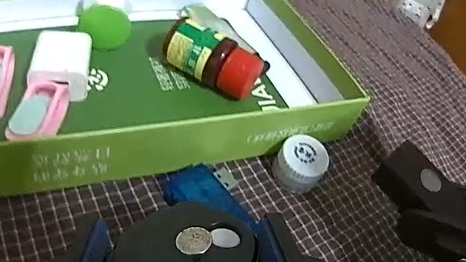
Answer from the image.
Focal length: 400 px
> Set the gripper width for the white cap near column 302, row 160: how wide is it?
About 0.026 meters
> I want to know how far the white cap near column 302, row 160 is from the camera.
About 0.197 meters
